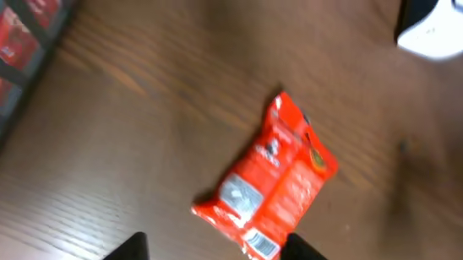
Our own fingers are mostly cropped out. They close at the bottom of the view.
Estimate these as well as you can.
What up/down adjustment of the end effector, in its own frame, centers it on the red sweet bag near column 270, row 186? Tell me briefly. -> Shift 8.9 centimeters down.
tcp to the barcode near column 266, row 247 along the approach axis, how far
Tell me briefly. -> I'd say 14.8 centimeters.
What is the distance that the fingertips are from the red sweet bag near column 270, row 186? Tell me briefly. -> 20.2 centimeters away.
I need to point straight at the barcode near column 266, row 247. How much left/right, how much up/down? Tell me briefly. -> Adjust 5.8 centimeters right and 15.1 centimeters down.
